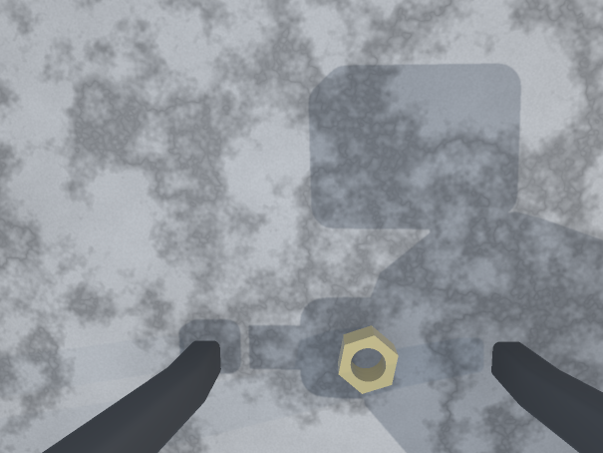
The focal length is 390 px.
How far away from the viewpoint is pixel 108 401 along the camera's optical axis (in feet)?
0.431

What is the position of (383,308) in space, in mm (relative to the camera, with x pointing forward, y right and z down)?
(121, 25, 26)

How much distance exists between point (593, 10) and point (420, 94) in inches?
2.02

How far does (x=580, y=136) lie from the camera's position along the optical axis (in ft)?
0.367

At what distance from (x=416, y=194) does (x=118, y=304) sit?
10.0 centimetres

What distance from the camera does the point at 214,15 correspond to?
0.116 meters

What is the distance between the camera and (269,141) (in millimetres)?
118

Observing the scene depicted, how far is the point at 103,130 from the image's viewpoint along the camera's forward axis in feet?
0.399

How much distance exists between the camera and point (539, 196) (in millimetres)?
114

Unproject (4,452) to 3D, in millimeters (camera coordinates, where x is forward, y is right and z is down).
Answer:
(136, -102, 78)

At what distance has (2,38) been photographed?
121mm

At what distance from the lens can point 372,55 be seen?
0.373 ft

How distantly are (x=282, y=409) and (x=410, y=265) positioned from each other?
62 mm

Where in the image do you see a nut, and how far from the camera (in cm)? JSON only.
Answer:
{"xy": [371, 374], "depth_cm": 11.9}

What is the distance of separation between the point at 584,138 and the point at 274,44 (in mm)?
93
